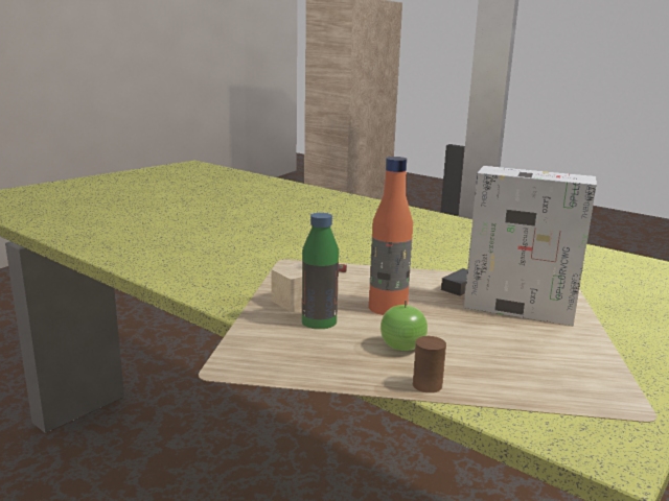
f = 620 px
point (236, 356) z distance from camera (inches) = 31
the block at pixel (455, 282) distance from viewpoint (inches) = 40
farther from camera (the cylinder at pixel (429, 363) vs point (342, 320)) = point (342, 320)
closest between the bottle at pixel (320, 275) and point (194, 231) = bottle at pixel (320, 275)
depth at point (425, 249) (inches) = 48
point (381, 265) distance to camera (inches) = 36
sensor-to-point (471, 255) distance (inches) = 37
